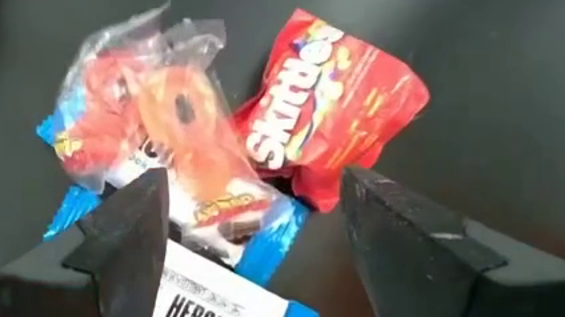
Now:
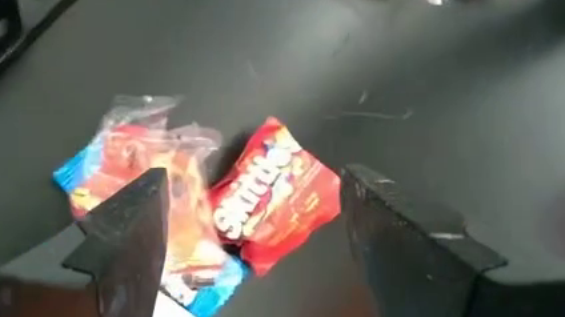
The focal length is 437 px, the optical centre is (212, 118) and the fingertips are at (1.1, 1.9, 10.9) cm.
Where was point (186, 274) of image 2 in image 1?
[222, 222]
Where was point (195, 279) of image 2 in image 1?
[234, 226]
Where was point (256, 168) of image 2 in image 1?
[289, 74]
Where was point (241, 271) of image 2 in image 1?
[298, 211]
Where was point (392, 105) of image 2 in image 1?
out of view
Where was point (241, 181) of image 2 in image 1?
[273, 94]
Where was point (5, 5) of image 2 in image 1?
out of view
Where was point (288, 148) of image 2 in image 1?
[326, 39]
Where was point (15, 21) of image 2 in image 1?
out of view
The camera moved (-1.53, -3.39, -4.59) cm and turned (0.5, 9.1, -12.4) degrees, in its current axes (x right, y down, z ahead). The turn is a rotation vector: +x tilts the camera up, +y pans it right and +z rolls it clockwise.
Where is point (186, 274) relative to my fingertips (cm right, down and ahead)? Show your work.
Same point in image 1: (222, 222)
Lens distortion: small
Without the rotation = (222, 222) rotated by (-0.5, -9.1, 12.4) degrees = (129, 220)
Parallax in x = 129 − 186 = -57 px
Pixels from centre = 129 − 212 = -83 px
Depth = (focal length × move right − pixels from centre × move ahead) / parallax = (437 × (-1.53) − (-83) × (-4.59)) / (-57) = (-668.61 − 380.97) / (-57) = -1049.58 / (-57) = 18.4 cm
Right of the camera = (x − centre x) × depth / focal length = (186 − 212) × 18.4 / 437 = -1.1 cm
Down from the camera = (y − centre y) × depth / focal length = (274 − 118) × 18.4 / 437 = 6.6 cm
From the fingertips = (right, down, depth) − fingertips = (-1.1, 6.6, 18.4) − (1.1, 1.9, 10.9) = (-2.2, 4.7, 7.5) cm
Between the fingers? no
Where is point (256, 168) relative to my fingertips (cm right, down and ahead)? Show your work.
Same point in image 1: (289, 74)
Lens distortion: small
Without the rotation = (289, 74) rotated by (-0.5, -9.1, 12.4) degrees = (226, 88)
Parallax in y = 88 − 168 = -80 px
Pixels from centre = 88 − 118 = -30 px
Depth = (focal length × move down − pixels from centre × move ahead) / parallax = (437 × (-3.39) − (-30) × (-4.59)) / (-80) = (-1481.43 − 137.7) / (-80) = -1619.13 / (-80) = 20.2 cm
Right of the camera = (x − centre x) × depth / focal length = (256 − 212) × 20.2 / 437 = 2.0 cm
Down from the camera = (y − centre y) × depth / focal length = (168 − 118) × 20.2 / 437 = 2.3 cm
From the fingertips = (right, down, depth) − fingertips = (2.0, 2.3, 20.2) − (1.1, 1.9, 10.9) = (0.9, 0.4, 9.3) cm
Between the fingers? no
